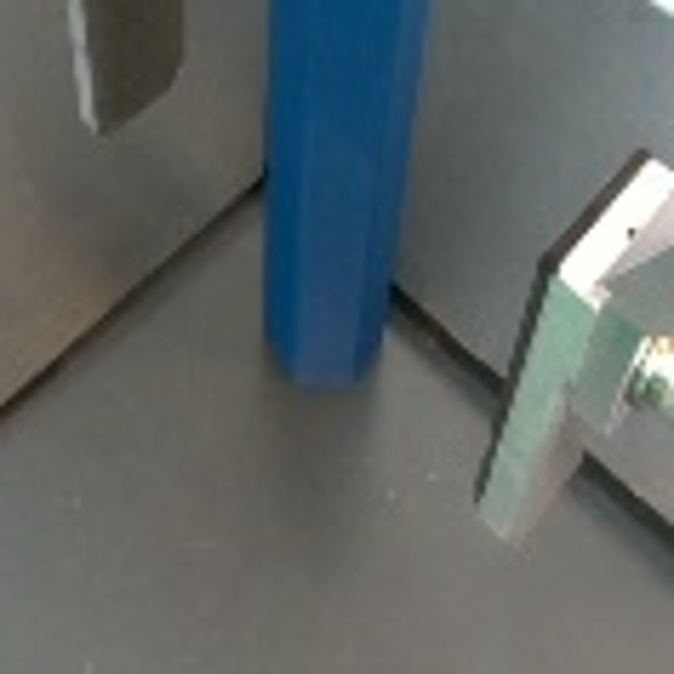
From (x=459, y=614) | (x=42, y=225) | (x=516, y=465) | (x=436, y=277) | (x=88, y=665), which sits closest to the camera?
(x=516, y=465)

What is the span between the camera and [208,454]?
1.128 ft

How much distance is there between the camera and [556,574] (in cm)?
33.0

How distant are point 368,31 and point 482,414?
0.138m

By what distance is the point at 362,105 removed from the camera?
0.947ft

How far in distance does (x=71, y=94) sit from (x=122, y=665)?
173 millimetres

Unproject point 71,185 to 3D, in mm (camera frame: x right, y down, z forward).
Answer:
(-107, -46, 357)

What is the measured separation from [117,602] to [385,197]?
0.470 ft

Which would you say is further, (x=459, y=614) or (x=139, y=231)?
(x=139, y=231)

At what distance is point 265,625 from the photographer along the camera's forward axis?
0.309m

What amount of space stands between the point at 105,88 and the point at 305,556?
203 millimetres

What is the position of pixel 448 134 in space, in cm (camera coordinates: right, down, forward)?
(4.5, -6.1, 37.8)

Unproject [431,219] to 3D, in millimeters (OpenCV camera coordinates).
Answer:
(38, -35, 378)

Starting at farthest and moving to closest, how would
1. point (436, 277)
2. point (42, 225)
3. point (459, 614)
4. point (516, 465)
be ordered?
point (436, 277)
point (42, 225)
point (459, 614)
point (516, 465)

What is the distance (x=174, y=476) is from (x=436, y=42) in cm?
17.3

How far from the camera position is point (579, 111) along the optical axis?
357 mm

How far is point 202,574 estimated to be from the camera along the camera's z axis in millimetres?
317

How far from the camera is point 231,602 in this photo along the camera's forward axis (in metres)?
0.312

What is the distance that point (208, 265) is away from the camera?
15.49 inches

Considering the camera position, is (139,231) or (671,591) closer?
(671,591)

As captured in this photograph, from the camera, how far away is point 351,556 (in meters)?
0.326

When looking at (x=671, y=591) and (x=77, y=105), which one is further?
(x=77, y=105)

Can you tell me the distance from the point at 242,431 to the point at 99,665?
9.0 cm
